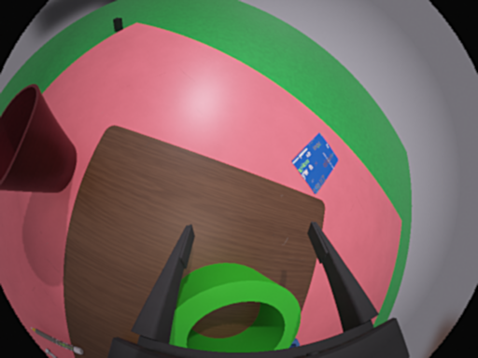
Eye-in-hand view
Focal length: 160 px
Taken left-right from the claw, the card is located 9.2 cm right.
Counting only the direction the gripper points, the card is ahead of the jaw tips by 10.0 cm.
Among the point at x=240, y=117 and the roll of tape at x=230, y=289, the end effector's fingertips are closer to the roll of tape.
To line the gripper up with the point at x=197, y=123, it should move 5.4 cm left and 6.8 cm up.
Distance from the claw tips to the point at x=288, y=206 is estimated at 6.7 cm.
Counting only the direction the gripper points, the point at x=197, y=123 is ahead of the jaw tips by 8.2 cm.
